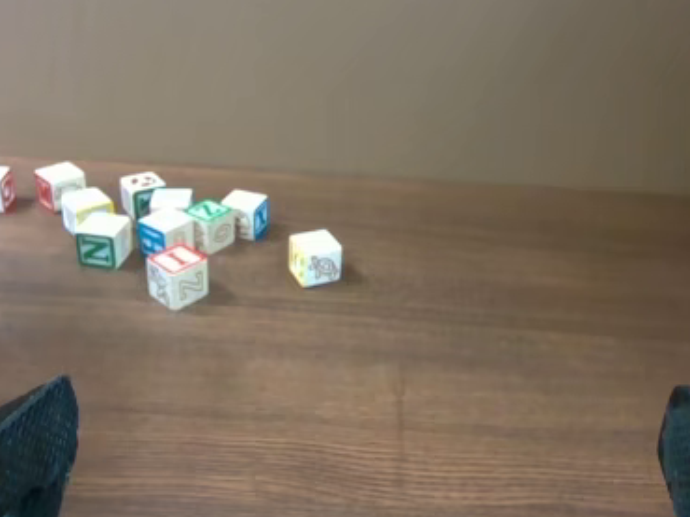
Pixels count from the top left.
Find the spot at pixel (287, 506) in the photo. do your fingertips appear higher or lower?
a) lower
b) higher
b)
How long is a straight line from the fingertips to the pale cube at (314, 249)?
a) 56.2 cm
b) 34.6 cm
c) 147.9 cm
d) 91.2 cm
b)
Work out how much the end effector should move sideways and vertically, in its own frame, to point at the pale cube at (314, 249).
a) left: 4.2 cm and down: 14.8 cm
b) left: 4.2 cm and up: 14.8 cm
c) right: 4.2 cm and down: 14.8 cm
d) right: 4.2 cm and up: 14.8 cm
a)
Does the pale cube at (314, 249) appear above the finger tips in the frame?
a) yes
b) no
a)
